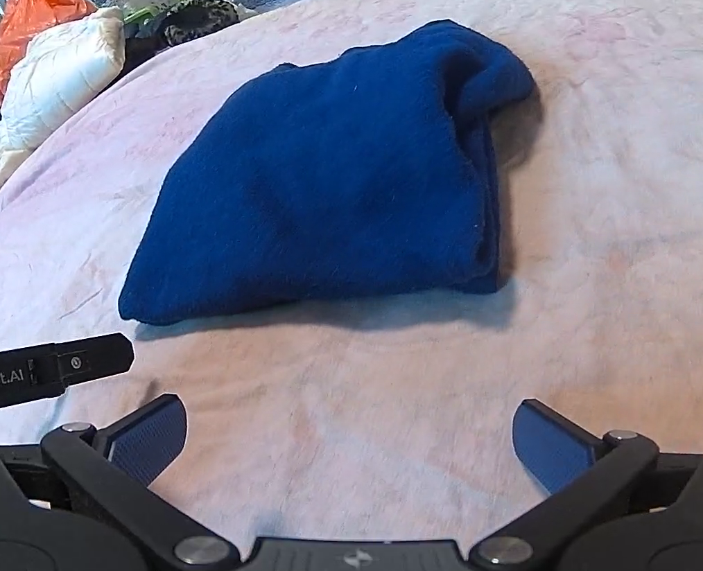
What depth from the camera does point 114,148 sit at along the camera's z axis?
1.780 ft

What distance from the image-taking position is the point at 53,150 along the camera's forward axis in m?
0.656

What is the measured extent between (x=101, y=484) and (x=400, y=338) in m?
0.146

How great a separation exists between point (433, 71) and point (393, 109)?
28mm

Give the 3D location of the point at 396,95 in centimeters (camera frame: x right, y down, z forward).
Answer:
(2.2, -9.3, 24.0)

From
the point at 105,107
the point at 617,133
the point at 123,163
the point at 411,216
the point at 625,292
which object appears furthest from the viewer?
the point at 105,107

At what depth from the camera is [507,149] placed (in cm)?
26.2

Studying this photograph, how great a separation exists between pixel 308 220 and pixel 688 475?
18.7cm

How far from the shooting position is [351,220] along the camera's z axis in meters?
0.219

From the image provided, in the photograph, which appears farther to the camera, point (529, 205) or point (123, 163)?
point (123, 163)

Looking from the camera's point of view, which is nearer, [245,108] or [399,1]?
[245,108]

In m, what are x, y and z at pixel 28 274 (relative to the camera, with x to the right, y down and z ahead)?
(-0.292, -0.009, 0.401)

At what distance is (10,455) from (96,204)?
42.0 cm

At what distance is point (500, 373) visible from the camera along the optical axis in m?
0.173

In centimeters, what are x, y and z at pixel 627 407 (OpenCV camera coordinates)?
(8.7, 3.9, 14.4)

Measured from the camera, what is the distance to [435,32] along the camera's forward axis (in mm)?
279

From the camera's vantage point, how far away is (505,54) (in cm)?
26.7

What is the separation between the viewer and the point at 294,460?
0.180 metres

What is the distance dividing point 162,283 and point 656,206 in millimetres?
247

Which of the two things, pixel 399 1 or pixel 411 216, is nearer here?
pixel 411 216

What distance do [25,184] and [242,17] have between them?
0.562 meters

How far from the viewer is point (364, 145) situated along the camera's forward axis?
235mm

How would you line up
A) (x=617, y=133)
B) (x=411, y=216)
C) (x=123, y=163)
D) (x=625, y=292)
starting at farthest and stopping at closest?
(x=123, y=163)
(x=617, y=133)
(x=411, y=216)
(x=625, y=292)
